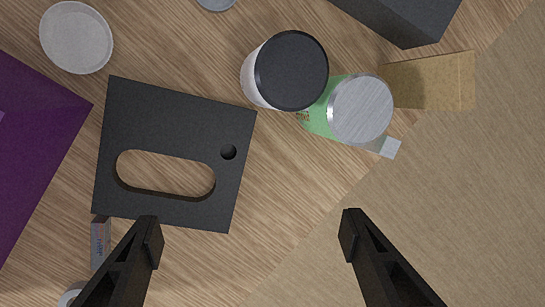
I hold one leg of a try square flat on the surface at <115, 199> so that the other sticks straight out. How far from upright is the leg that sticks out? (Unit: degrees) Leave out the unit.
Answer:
0
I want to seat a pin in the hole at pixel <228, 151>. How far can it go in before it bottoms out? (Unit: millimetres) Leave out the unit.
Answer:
20
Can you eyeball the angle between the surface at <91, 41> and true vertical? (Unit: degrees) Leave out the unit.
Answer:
90
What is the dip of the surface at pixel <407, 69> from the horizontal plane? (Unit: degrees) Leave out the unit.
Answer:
90
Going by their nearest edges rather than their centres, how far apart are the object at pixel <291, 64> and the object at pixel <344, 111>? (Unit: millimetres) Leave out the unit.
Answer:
8
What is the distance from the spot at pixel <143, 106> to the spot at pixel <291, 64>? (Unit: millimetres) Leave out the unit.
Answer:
179
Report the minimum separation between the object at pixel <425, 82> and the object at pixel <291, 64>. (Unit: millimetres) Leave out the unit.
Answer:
115
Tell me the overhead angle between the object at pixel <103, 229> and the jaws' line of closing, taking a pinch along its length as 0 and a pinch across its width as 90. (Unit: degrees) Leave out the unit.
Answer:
81
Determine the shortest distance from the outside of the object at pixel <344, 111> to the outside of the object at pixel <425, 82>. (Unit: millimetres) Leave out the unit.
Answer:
50
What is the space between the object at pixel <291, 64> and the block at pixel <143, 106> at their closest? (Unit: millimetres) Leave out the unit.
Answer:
7
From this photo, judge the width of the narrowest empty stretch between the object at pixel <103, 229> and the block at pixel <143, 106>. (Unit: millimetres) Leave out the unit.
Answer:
6
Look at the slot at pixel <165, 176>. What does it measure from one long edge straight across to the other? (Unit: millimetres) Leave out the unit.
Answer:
54
